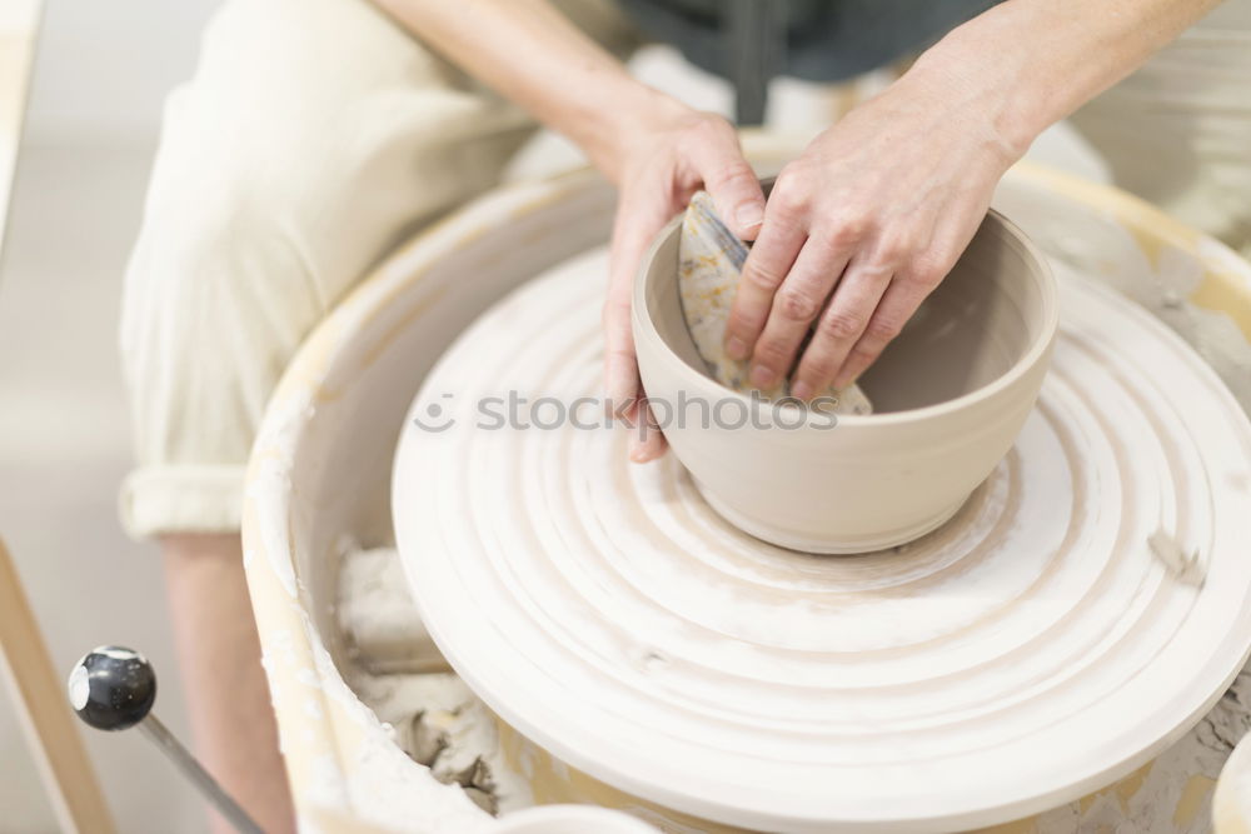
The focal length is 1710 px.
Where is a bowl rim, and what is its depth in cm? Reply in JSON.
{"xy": [886, 418], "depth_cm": 65.3}
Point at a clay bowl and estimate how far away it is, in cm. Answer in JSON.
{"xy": [877, 452], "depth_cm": 66.1}
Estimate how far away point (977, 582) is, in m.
0.721
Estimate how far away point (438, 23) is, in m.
0.889
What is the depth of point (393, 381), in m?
0.903
